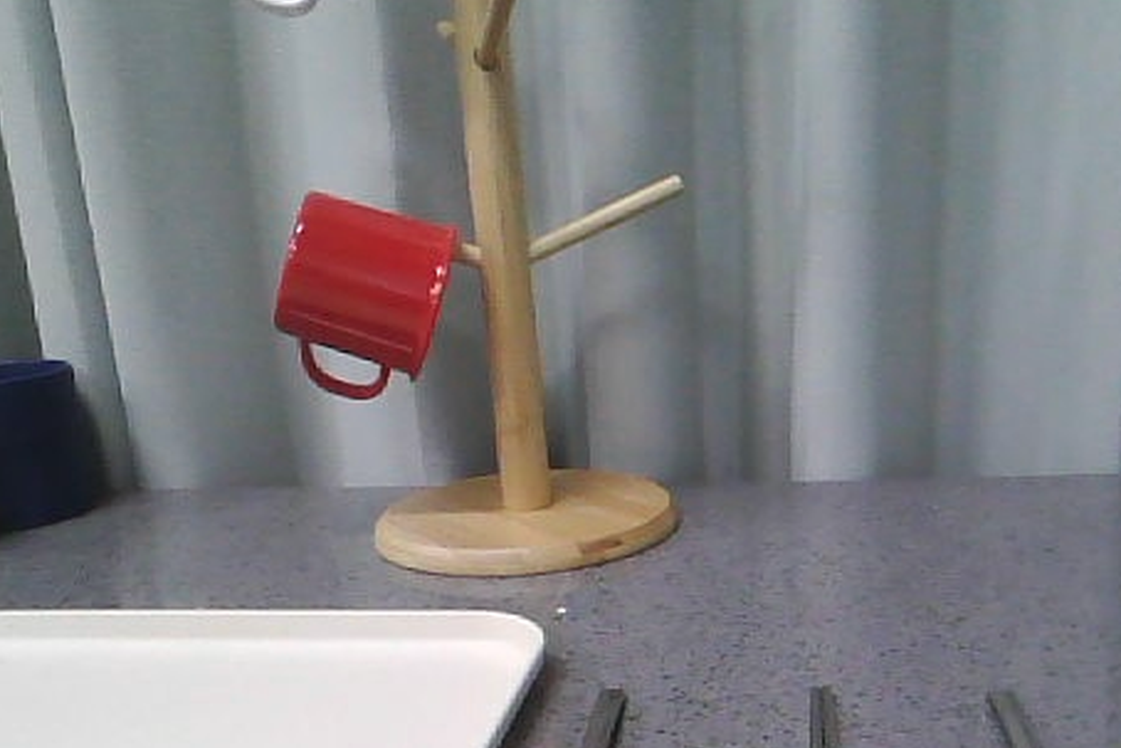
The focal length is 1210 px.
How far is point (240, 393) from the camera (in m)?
0.713
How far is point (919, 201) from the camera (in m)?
0.629
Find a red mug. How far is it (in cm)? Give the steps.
Position in the image: (364, 275)
Opposite edges: (281, 281), (434, 321)
Size in the image = √((434 − 281)² + (321 − 281)²) = 158 px
Actual size ≈ 6.6 cm
Depth = focal length × actual size ÷ size in the image = 1210 × 6.6 ÷ 158 = 50.5 cm
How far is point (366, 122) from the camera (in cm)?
63.1
